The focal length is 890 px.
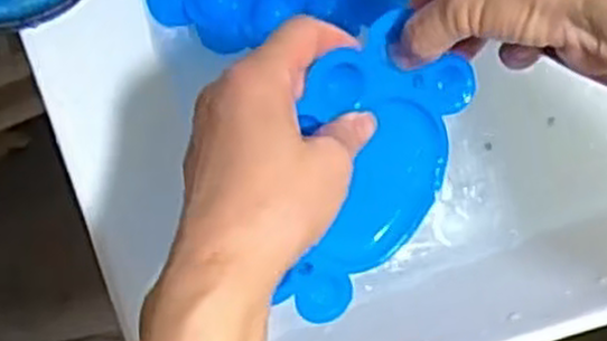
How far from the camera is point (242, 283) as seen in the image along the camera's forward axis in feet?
1.102

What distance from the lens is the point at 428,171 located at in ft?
1.467

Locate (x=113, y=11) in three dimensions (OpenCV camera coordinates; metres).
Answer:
(-0.108, -0.091, 0.520)

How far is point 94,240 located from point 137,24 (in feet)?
0.442

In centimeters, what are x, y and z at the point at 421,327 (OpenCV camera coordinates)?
(6.2, 8.2, 46.1)

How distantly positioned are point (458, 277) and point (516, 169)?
0.082m

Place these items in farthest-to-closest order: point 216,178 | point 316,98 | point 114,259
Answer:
point 114,259 > point 316,98 > point 216,178

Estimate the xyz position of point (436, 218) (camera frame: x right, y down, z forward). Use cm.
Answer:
(7.8, 2.8, 51.8)

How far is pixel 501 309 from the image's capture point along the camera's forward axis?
0.444 metres

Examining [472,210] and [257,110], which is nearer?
[257,110]

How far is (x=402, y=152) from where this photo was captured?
0.441 metres

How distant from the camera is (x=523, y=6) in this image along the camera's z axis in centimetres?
35.6

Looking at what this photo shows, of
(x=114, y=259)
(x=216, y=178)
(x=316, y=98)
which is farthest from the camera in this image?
(x=114, y=259)

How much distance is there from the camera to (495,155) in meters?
0.518

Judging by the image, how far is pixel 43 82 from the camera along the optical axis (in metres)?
0.479

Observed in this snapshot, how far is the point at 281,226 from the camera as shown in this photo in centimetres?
34.9

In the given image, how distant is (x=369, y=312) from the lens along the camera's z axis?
49.6 centimetres

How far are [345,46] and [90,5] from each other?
0.558 feet

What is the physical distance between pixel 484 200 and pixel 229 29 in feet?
0.587

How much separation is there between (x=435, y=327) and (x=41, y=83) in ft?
0.792

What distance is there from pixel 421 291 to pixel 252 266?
0.568 feet

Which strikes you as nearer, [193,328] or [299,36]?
[193,328]

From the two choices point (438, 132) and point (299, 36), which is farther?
point (438, 132)
